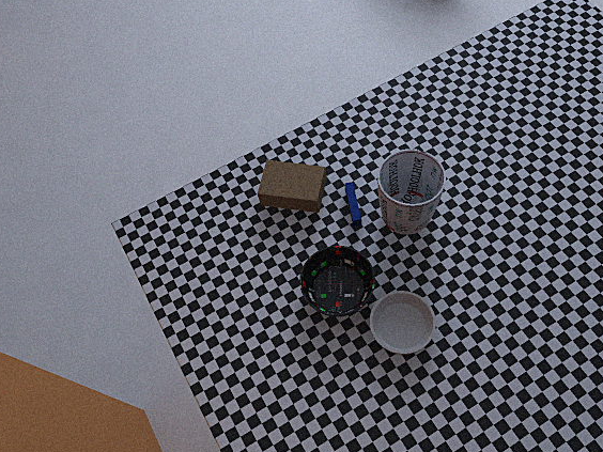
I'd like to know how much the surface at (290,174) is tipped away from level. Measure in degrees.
0 degrees

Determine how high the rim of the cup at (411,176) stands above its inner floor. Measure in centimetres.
8.8 cm

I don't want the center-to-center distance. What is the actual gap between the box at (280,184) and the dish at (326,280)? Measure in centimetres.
7.3 cm

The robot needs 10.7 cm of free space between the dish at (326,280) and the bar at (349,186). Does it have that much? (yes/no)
no

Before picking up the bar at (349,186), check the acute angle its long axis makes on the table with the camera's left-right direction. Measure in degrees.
81 degrees

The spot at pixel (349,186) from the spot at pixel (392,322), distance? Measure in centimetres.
20.6 cm

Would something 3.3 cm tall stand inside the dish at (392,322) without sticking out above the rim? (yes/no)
no

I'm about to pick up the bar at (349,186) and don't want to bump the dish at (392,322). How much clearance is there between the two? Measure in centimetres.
11.6 cm

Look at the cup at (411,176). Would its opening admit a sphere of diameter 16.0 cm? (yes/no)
no

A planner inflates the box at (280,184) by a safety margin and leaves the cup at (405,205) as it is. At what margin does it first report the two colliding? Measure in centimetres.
8.3 cm

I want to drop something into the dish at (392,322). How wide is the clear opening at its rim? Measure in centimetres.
7.5 cm

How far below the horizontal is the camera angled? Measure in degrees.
60 degrees

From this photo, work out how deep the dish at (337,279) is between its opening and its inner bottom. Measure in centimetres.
3.1 cm

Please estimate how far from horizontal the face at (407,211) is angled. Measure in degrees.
88 degrees

